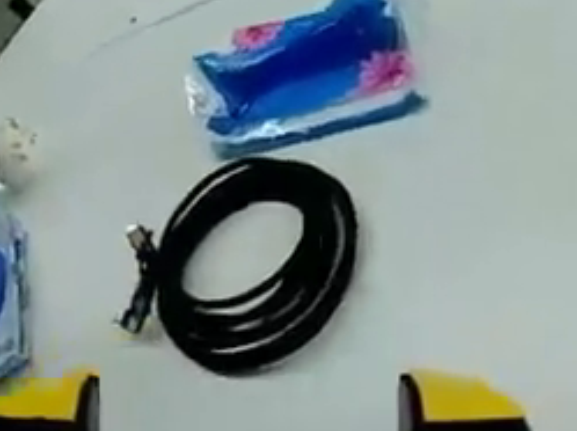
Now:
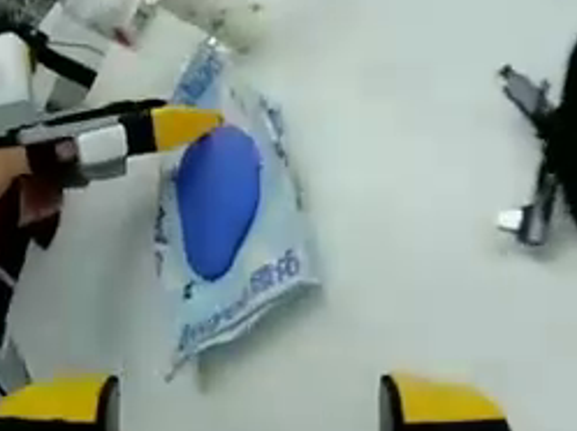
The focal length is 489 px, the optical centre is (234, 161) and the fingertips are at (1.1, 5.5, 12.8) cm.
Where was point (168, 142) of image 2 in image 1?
out of view
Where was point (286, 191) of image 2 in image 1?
[14, 297]
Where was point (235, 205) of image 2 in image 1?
out of view
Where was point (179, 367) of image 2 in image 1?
out of view
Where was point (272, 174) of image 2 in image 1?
[10, 285]
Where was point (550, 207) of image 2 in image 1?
[148, 310]
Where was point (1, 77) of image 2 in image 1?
out of view
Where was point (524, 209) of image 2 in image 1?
[127, 312]
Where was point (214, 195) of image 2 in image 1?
out of view
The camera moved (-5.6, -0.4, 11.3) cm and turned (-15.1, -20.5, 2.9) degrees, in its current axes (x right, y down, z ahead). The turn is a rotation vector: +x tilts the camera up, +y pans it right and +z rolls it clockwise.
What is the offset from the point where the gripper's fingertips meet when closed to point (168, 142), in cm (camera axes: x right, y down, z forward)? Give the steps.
In image 1: out of view, so can't triangulate
Depth ≈ 32.6 cm
Right of the camera = (x − centre x) × depth ÷ focal length = (168 − 234) × 32.6 ÷ 489 = -4.4 cm
Down from the camera = (y − centre y) × depth ÷ focal length = (142 − 161) × 32.6 ÷ 489 = -1.3 cm
From the fingertips = (right, down, depth) − fingertips = (-4.4, -1.3, 32.6) − (1.1, 5.5, 12.8) = (-5.5, -6.8, 19.8) cm
Would the fingertips close on that exact spot? no
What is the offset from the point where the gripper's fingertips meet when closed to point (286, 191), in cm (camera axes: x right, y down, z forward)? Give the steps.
In image 1: (14, 297)
Lens distortion: too large to triangulate
Depth ≈ 24.5 cm
Right of the camera = (x − centre x) × depth ÷ focal length = (286 − 234) × 24.5 ÷ 489 = 2.6 cm
Down from the camera = (y − centre y) × depth ÷ focal length = (191 − 161) × 24.5 ÷ 489 = 1.5 cm
From the fingertips = (right, down, depth) − fingertips = (2.6, 1.5, 24.5) − (1.1, 5.5, 12.8) = (1.5, -4.0, 11.7) cm
Would the fingertips close on that exact spot? no
